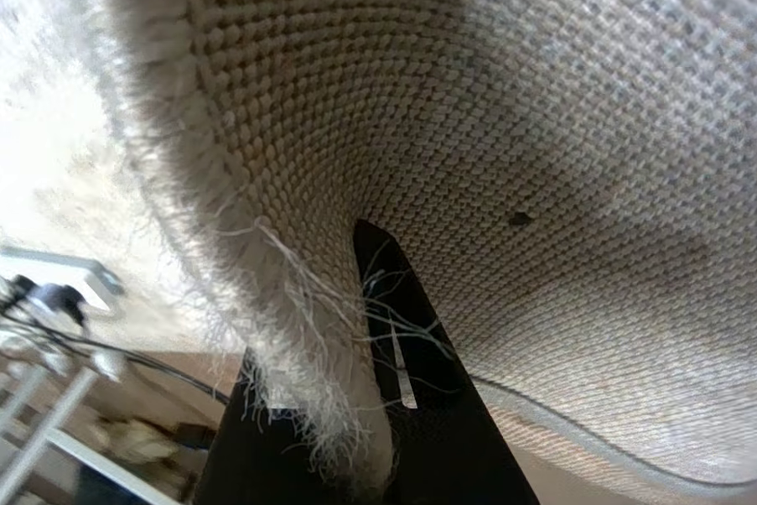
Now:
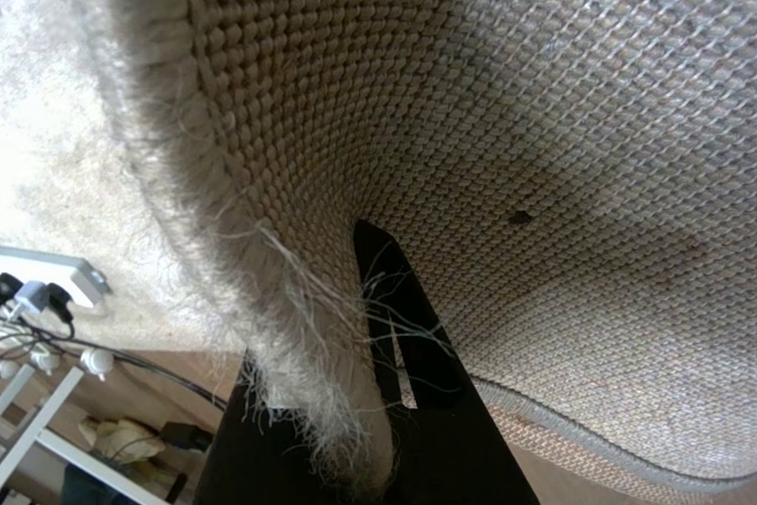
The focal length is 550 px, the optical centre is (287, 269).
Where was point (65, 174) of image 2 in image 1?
[79, 176]
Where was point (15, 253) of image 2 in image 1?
[29, 255]
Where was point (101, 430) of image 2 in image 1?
[114, 431]
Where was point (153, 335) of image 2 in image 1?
[165, 337]
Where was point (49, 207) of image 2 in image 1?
[62, 210]
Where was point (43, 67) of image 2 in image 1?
[58, 71]
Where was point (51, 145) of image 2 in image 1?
[65, 148]
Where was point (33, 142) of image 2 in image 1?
[47, 145]
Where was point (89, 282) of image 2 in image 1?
[102, 283]
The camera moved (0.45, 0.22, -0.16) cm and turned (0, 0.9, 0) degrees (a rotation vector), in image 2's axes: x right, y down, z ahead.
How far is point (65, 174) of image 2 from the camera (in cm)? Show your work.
Same point in image 1: (79, 176)
Lens distortion: small
Without the rotation = (79, 176) rotated by (0, -0.9, 0) degrees = (69, 175)
Parallax in x = 69 - 65 = 4 px, too small to triangulate
Estimated depth: about 50.5 cm
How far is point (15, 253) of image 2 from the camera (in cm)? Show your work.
Same point in image 1: (29, 255)
Lens distortion: small
Without the rotation = (29, 255) rotated by (0, -0.9, 0) degrees = (18, 255)
Parallax in x = 18 - 15 = 3 px, too small to triangulate
Estimated depth: about 69.4 cm
